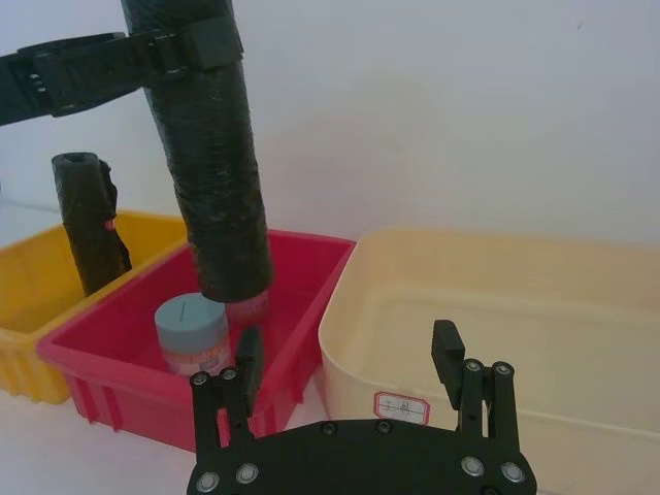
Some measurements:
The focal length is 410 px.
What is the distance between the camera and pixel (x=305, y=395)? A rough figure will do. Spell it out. thirty-two centimetres
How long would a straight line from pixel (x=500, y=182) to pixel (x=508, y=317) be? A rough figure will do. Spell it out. fifteen centimetres
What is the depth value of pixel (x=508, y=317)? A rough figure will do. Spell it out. forty-three centimetres
